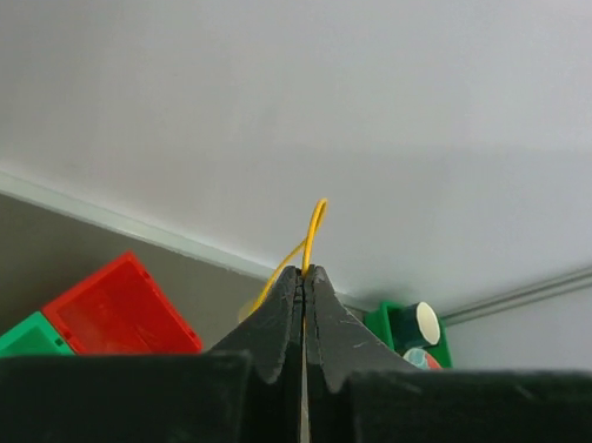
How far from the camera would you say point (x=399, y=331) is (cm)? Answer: 91.1 centimeters
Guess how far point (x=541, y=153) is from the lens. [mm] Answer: 585 millimeters
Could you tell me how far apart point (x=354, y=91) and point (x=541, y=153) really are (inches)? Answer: 11.2 inches
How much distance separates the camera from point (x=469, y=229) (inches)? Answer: 29.7 inches
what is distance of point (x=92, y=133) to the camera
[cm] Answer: 49.9 centimeters
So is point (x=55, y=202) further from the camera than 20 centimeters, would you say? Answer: Yes
